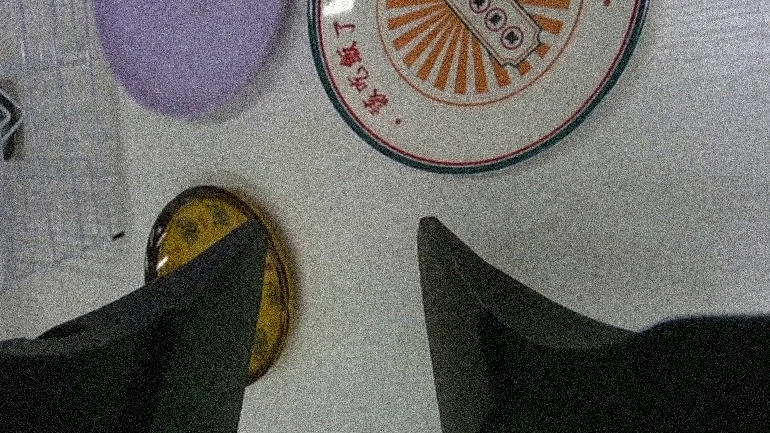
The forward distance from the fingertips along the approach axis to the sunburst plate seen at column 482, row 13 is 14.4 cm.
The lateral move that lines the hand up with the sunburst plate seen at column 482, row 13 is 6.8 cm right.
